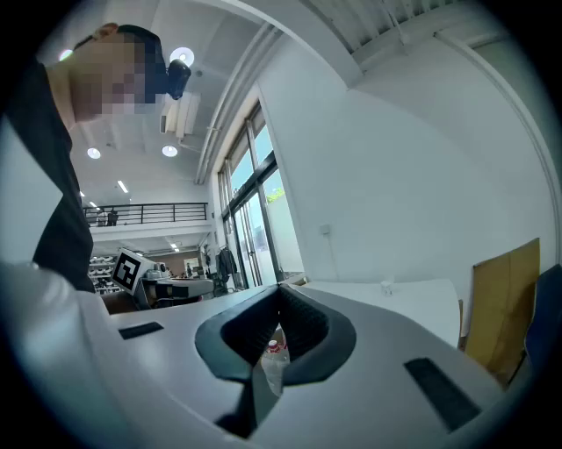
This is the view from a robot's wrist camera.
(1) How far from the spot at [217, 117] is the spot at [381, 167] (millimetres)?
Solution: 3885
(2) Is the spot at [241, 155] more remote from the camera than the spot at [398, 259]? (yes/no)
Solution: Yes.
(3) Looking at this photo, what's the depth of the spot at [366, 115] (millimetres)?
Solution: 788
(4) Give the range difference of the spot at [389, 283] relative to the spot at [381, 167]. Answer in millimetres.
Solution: -217
